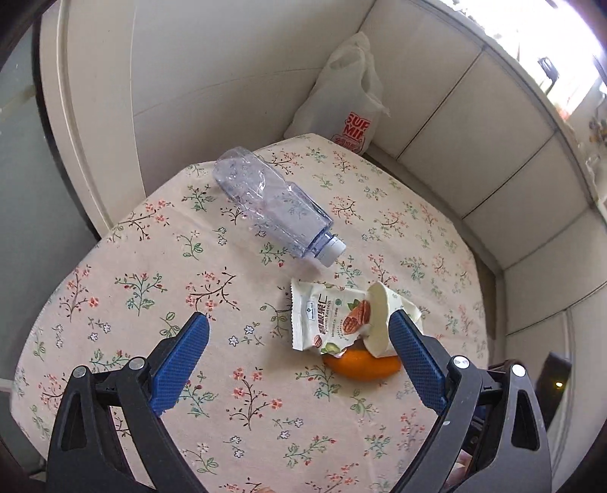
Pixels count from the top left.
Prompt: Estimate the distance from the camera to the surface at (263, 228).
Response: 10.6 in

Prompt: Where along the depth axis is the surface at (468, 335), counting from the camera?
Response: 12.0 in

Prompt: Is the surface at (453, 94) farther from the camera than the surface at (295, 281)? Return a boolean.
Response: True

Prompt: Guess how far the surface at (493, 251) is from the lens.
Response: 33.3 in

